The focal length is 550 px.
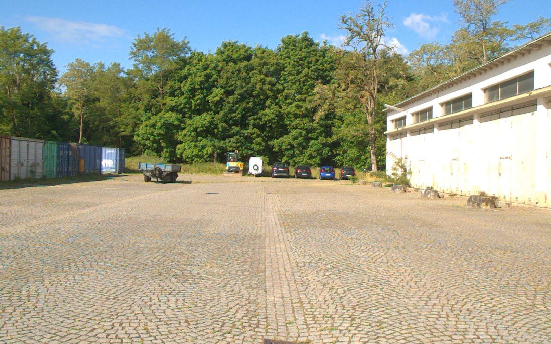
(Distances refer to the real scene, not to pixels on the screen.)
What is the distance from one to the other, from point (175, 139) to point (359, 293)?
67498mm

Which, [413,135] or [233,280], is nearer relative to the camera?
[233,280]

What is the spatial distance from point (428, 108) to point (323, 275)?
2760 centimetres

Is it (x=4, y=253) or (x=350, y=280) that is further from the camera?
(x=4, y=253)

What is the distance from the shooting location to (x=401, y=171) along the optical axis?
3734 cm

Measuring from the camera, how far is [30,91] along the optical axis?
213 ft

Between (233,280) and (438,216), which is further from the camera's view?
(438,216)

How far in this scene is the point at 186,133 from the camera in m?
71.3

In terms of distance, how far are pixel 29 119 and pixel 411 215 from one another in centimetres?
6185

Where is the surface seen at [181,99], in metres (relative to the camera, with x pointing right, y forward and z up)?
(-12.18, 71.81, 8.97)

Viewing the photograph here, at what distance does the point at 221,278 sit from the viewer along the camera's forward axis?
7.54 m

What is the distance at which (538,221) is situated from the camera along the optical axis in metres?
14.8

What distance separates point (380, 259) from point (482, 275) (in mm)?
1793

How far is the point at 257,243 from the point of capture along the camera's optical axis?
1101 cm

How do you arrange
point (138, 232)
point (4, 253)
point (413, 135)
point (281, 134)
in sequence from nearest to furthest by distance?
point (4, 253) → point (138, 232) → point (413, 135) → point (281, 134)

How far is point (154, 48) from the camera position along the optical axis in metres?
72.7

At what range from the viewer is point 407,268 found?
27.0ft

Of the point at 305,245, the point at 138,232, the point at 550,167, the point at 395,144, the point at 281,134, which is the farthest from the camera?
the point at 281,134

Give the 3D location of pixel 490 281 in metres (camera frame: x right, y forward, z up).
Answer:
(2.80, 7.17, -1.36)

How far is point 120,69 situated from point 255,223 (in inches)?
2621

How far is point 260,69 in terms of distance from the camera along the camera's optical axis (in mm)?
74564

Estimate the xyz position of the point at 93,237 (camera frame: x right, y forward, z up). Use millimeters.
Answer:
(-3561, 10844, -1230)

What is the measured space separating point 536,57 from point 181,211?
1360 cm
